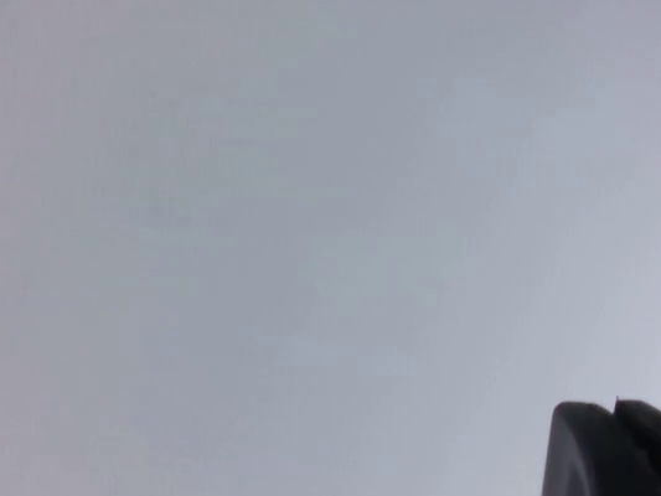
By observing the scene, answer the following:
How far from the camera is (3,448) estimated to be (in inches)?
16.35

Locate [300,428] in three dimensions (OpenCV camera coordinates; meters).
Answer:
(-0.017, 0.101, 0.420)

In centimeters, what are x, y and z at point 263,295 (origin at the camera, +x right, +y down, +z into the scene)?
(-3.7, 2.6, 41.2)

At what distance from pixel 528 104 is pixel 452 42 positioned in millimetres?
53

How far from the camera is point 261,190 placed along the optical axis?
1.333 ft

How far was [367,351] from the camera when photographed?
41.7cm

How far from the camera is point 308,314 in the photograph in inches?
16.30

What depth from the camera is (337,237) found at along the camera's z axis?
0.410 metres

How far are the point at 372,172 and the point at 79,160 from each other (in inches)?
6.15

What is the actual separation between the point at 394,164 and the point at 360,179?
0.066 feet

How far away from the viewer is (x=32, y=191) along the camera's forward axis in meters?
0.404

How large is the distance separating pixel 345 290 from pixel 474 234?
3.01 inches

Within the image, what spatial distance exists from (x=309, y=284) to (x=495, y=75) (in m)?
0.149

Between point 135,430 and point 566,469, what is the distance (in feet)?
1.141

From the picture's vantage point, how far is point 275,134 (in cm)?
40.4

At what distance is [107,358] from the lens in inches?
16.26

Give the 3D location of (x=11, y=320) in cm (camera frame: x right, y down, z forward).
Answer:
(-17.3, 4.0, 41.0)

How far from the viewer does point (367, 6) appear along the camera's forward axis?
1.307 ft
